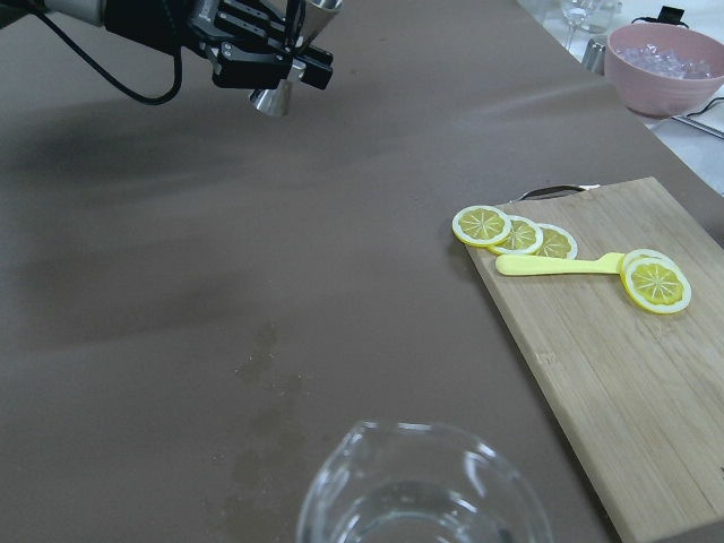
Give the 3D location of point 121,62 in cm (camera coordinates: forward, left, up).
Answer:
(79.1, 36.6, 31.4)

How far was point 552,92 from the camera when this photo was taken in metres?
0.738

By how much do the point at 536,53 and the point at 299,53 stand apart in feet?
1.591

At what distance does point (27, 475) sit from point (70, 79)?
0.597 metres

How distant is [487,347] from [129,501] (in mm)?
304

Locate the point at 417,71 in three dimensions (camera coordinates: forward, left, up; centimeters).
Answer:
(77.8, -8.1, 29.5)

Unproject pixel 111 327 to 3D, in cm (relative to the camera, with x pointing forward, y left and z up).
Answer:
(47.2, 22.7, -5.2)

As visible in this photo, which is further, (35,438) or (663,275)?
(663,275)

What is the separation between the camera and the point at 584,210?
54.9 centimetres

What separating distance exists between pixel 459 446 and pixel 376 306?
5.88 inches

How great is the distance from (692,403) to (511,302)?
157 mm

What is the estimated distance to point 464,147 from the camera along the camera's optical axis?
65.3 cm

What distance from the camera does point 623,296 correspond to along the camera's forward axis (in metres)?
0.474

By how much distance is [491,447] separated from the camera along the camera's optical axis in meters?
0.400

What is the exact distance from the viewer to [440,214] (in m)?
0.572

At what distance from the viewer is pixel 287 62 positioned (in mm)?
480

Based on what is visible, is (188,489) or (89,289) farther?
(89,289)

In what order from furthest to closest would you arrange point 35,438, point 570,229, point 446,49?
point 446,49
point 570,229
point 35,438

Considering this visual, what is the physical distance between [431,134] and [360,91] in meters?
0.140

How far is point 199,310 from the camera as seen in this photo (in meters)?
0.485

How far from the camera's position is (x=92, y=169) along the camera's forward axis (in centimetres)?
62.2

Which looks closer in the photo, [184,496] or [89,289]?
[184,496]

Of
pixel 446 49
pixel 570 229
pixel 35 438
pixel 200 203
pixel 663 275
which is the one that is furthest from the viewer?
pixel 446 49
